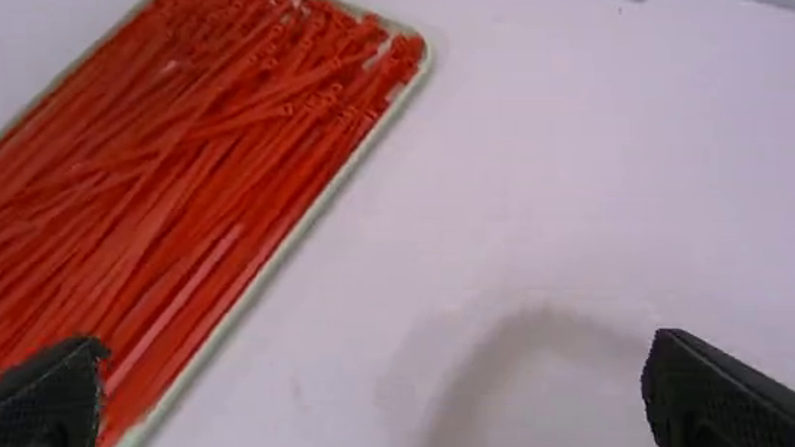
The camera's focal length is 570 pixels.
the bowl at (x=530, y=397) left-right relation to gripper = right
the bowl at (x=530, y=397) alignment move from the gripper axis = right by 7.7 cm, down by 15.6 cm
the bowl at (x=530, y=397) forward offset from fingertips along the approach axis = 13.0 cm
